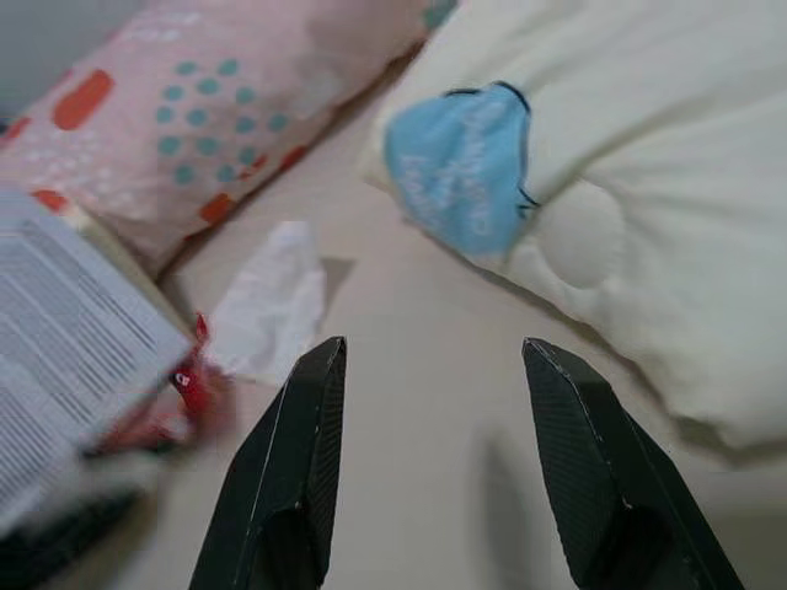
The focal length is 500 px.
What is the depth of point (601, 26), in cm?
17.6
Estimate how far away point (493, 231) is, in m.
0.20
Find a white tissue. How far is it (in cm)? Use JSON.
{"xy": [266, 318], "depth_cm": 31.7}
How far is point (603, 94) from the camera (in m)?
0.16
